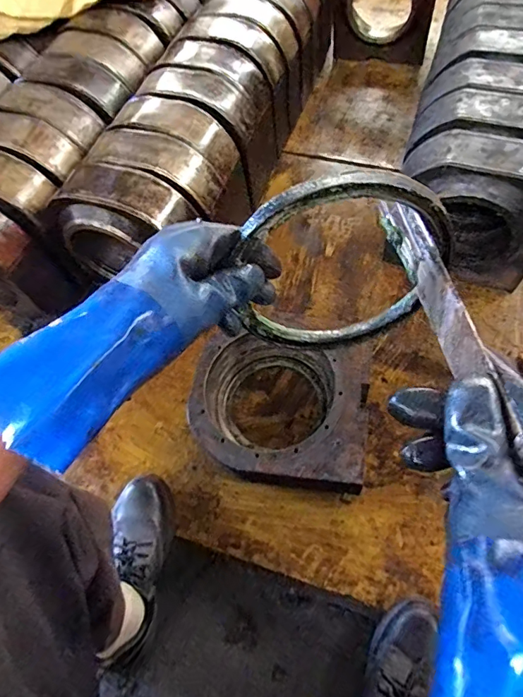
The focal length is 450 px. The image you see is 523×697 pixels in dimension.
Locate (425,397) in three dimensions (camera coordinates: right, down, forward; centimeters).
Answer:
(11.2, 3.3, 30.8)

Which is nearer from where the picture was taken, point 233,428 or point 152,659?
point 152,659

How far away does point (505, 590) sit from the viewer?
23.4 centimetres

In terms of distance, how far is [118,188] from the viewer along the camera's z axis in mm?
800

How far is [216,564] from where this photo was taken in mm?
788

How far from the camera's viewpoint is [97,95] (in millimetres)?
991

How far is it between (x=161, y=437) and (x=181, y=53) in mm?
834

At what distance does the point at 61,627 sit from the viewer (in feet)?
1.44

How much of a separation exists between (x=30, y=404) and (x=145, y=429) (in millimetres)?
639

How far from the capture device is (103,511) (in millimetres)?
679

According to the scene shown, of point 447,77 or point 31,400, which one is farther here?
point 447,77

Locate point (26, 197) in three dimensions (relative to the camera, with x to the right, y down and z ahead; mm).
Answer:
(-465, -300, 908)

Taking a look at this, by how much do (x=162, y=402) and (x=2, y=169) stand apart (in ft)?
1.74

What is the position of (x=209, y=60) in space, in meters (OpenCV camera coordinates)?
(-0.114, -0.628, 0.956)

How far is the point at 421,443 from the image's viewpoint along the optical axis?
30.2 cm

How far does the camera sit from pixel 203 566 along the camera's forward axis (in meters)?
0.79

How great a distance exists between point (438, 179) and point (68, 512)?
2.326ft

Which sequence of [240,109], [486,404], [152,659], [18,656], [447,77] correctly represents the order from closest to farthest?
[486,404]
[18,656]
[152,659]
[447,77]
[240,109]

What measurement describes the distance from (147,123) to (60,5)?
1.548 ft

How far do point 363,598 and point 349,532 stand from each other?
3.80 inches

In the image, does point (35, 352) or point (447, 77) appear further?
point (447, 77)

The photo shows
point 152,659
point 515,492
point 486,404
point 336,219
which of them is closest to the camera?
point 515,492

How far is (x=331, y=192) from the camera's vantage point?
1.040ft
